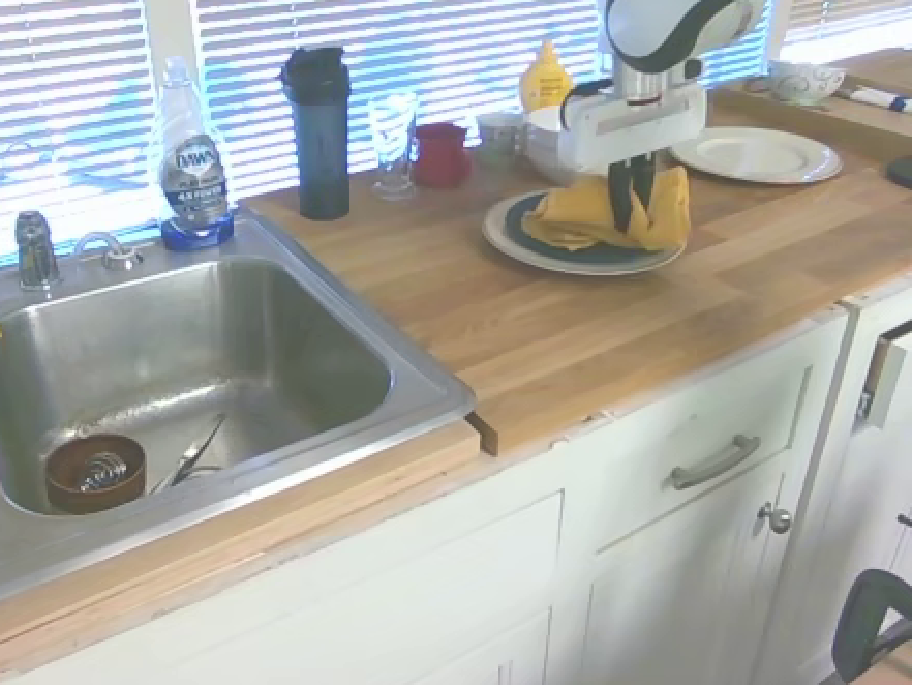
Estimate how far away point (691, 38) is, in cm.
75.9
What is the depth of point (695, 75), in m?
0.941
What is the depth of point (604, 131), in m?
0.926
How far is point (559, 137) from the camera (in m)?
0.934
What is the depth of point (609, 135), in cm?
93.1
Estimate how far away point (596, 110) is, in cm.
91.1
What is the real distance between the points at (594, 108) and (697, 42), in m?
0.151
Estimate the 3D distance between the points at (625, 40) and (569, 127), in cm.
15.0
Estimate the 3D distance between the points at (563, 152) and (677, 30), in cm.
21.3
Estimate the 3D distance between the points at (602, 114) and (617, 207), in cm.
14.1
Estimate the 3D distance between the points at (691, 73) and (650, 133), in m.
0.080
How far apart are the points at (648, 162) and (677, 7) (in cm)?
27.2
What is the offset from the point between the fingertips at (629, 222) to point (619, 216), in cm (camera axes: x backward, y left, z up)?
0.5, 1.5, 0.8
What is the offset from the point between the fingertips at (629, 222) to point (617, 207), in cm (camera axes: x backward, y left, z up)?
0.9, 1.8, 1.8
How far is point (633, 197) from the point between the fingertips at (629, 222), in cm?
4.0
